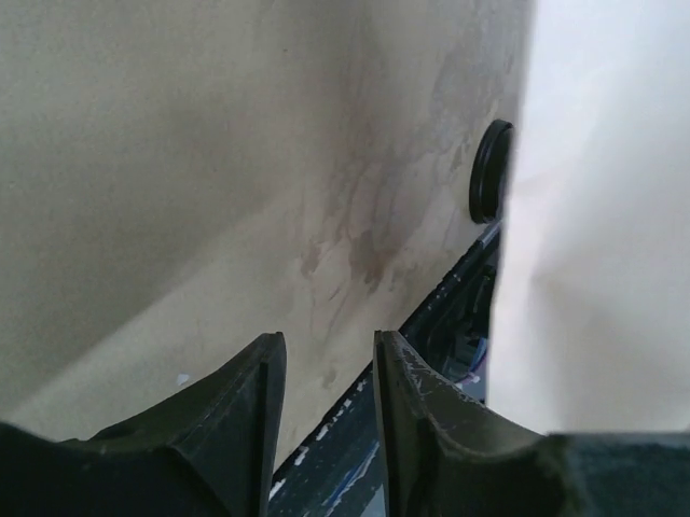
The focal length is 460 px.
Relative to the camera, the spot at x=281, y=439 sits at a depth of 24.6 centimeters.
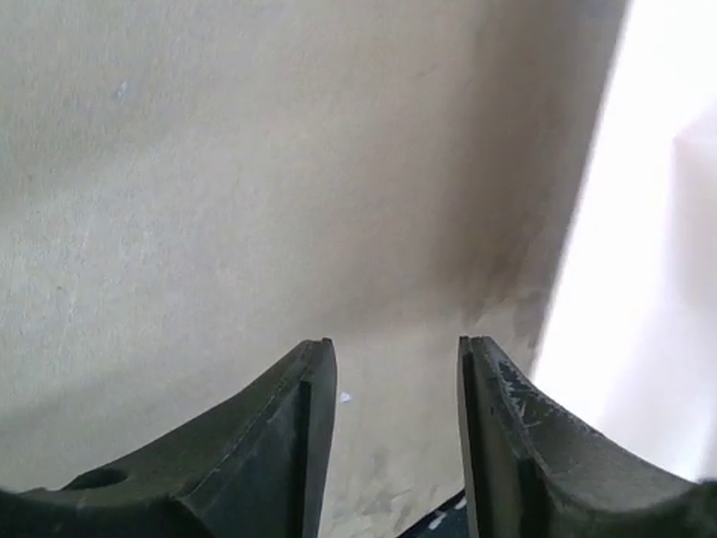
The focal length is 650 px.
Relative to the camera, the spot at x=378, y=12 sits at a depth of 24.1 centimeters.
